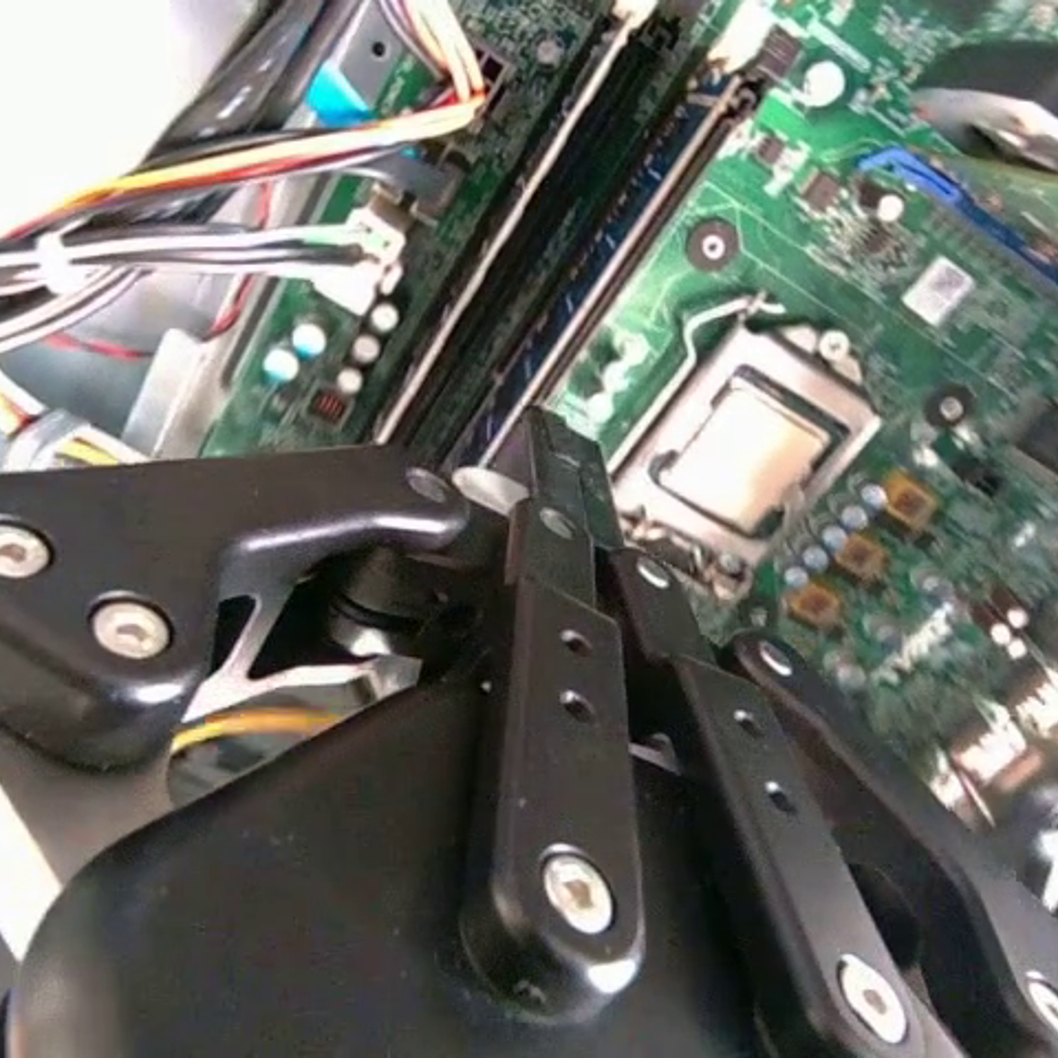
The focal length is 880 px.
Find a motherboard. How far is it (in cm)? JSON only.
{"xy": [862, 320], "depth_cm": 20.7}
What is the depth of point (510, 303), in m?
0.196
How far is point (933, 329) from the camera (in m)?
0.208
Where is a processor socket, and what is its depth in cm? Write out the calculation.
Location: (763, 428)
Edge pixels: (664, 531), (824, 364)
Size in pixels = √((824 − 664)² + (531 − 364)²) = 231 px
True size ≈ 5.7 cm
Depth = focal length × true size / size in pixels = 880 × 5.7 / 231 = 21.7 cm
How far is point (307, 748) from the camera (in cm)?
7.6
